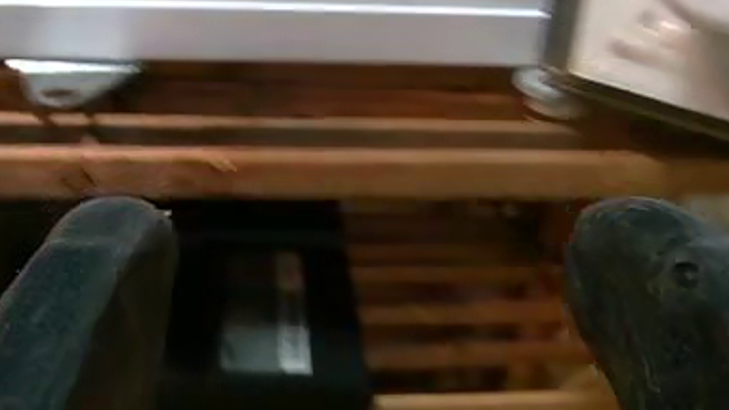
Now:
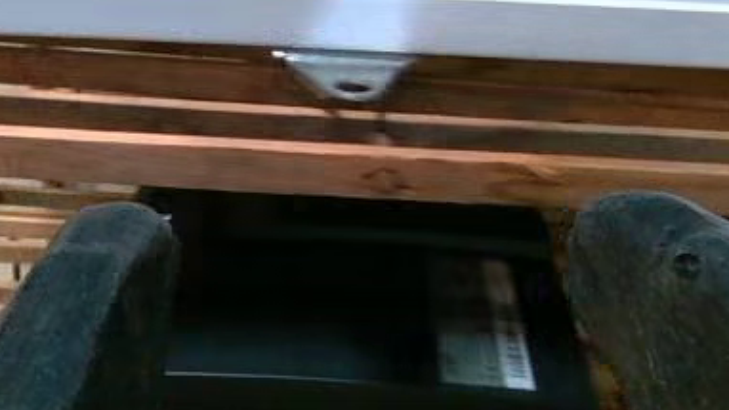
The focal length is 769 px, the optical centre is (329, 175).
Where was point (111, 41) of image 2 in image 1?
out of view
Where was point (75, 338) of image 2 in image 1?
on the gripper
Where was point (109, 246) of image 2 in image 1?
on the gripper
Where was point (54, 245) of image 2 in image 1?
on the gripper
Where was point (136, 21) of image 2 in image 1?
out of view
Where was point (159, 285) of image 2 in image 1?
on the gripper
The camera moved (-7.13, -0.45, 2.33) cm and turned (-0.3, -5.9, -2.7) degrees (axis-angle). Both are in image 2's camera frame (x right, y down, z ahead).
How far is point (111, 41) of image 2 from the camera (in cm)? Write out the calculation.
Match in image 1: out of view, so can't triangulate
Depth by eye ≈ 28.2 cm
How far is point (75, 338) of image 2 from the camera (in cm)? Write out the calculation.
Match in image 1: it moves with the camera, so can't triangulate
Depth by eye ≈ 6.4 cm
